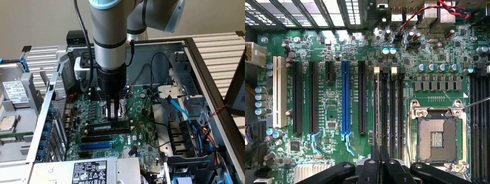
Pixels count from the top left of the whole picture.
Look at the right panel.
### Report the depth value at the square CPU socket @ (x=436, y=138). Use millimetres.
193 millimetres

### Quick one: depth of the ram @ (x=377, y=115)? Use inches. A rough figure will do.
7 inches

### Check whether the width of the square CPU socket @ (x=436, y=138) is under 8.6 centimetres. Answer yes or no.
yes

